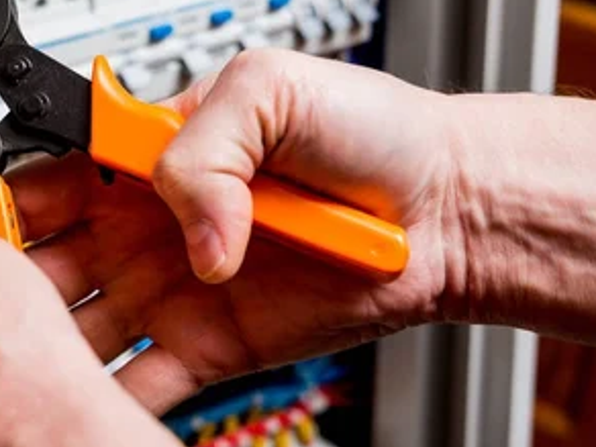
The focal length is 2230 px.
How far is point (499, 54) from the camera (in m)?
0.921
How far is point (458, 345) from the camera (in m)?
0.968
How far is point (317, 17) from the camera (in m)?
0.933
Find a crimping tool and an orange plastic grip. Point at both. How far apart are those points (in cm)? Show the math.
Crimping tool: pixel (60, 115), depth: about 66.7 cm
Orange plastic grip: pixel (274, 201), depth: about 66.1 cm
Offset across the image: about 6.8 cm
Depth offset = 66.7 - 66.1 = 0.6 cm
Straight-line distance = sqrt(offset across the image^2 + depth offset^2) = sqrt(6.8^2 + 0.6^2) = 6.8 cm
